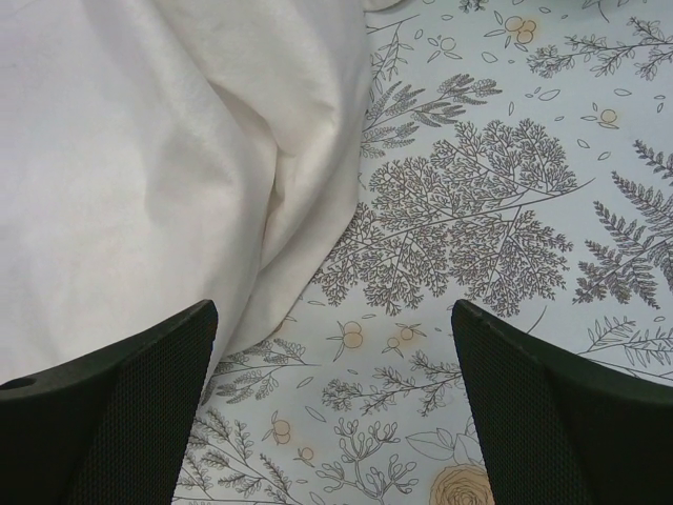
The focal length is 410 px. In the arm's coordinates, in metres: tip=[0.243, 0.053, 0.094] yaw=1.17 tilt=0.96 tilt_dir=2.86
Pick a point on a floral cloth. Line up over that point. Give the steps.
Floral cloth: at (517, 192)
Going straight down, the gripper lands at: (361, 303)
Error right in the image ≈ 0.085 m
Error up in the image ≈ 0.060 m
Image right, in the arm's axes = (cos(yaw), sin(yaw)) = (cos(1.17), sin(1.17)) = (0.390, 0.921)
Image up, in the arm's axes = (-sin(yaw), cos(yaw)) = (-0.921, 0.390)
Move = error right * image right + error up * image up = 0.085 * (0.390, 0.921) + 0.060 * (-0.921, 0.390) = (-0.022, 0.102) m
Goal = tip + move = (0.243, 0.053) + (-0.022, 0.102) = (0.221, 0.155) m
Length of the move = sqrt((-0.022)^2 + 0.102^2) = 0.104 m
Lined up before the move (within 0.02 m)? 0.104 >= 0.02, so no
